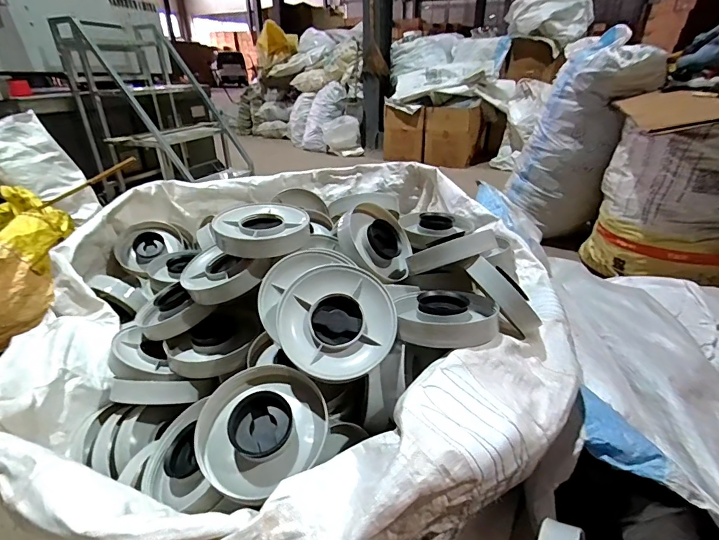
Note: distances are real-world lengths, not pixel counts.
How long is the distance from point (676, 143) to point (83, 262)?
203.1 centimetres

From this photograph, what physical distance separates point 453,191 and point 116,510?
1.068 m

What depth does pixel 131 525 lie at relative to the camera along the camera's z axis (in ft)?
1.211

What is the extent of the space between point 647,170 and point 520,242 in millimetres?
1203

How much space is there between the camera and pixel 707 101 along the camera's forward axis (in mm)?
1638

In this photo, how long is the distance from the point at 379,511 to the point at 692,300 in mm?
1262

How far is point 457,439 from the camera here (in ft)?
1.397

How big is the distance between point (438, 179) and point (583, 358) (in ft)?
2.341

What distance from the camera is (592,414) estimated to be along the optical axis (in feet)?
1.933

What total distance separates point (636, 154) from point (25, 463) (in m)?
2.166

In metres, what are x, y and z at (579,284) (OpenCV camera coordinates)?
(0.603, 0.041, 1.082)

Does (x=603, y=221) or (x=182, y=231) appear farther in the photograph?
(x=603, y=221)

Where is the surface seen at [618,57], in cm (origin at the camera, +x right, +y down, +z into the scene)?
(124.8, -102.4, 190.7)

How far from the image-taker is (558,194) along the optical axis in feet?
7.683

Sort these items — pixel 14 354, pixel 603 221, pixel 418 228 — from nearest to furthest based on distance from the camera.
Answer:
pixel 14 354 < pixel 418 228 < pixel 603 221

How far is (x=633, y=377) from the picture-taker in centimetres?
78.6

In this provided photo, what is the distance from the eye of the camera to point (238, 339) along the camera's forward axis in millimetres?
692

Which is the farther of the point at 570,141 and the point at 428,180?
the point at 570,141

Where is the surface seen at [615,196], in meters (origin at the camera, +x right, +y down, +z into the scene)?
(1.188, -0.341, 1.835)

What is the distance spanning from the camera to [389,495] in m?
0.379

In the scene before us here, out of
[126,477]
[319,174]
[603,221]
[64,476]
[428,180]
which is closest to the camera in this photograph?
[64,476]

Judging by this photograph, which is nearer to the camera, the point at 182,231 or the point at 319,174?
the point at 182,231

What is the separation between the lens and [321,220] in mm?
840
